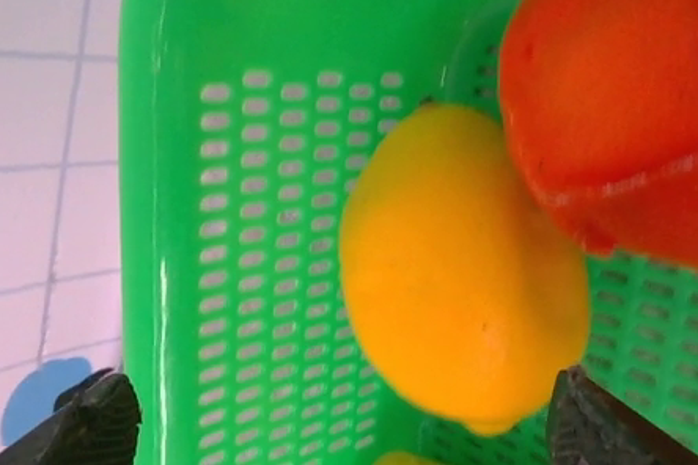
**Question:** In this photo, which way should my eyes move to go from the yellow fruit at column 458, row 278 to the red-orange fruit at column 678, row 106, right or left?
**Answer:** right

**Question:** If the camera photo were rotated 360 degrees, which side of the yellow fruit at column 458, row 278 would the red-orange fruit at column 678, row 106 appear on: right or left?
**Answer:** right

